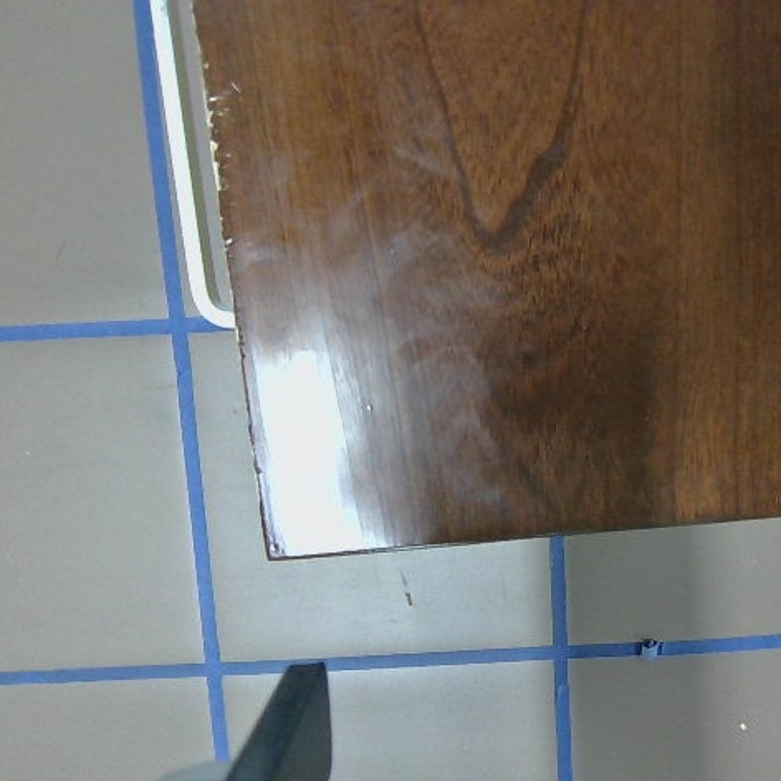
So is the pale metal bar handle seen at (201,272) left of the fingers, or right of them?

Left.

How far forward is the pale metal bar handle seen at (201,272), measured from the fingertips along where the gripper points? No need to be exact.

0.18 m.

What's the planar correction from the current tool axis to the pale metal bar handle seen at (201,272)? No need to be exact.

0.14 m to the left, then 0.09 m up.

